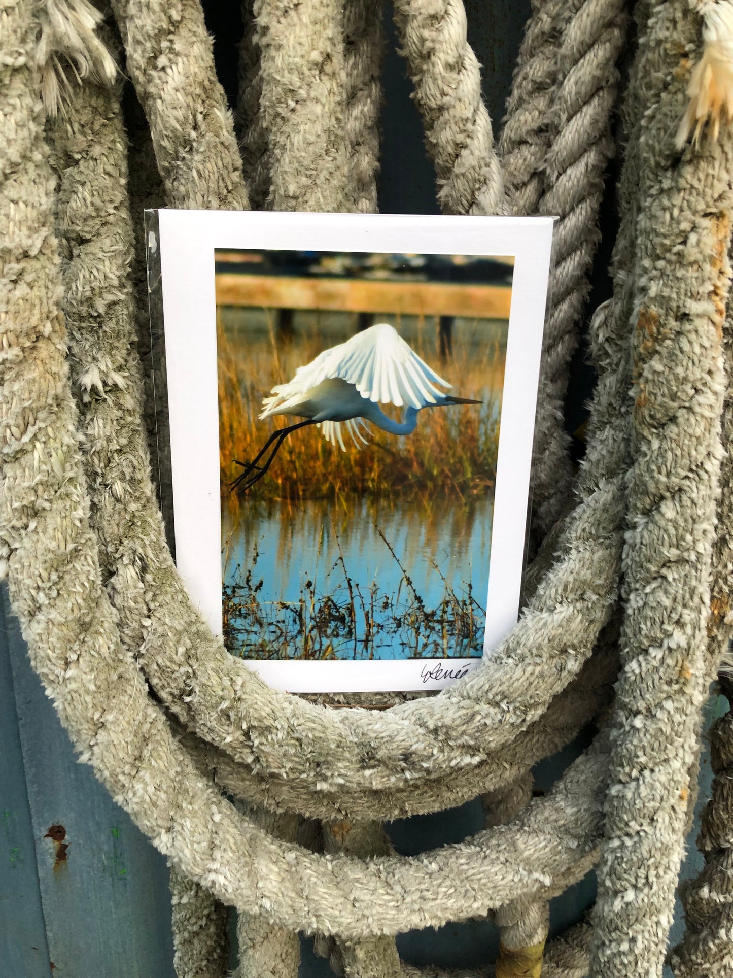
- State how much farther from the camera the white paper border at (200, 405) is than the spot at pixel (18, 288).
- about 1.5 inches
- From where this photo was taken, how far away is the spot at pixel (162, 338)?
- about 10.7 inches
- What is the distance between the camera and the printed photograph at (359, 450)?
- about 11.1 inches
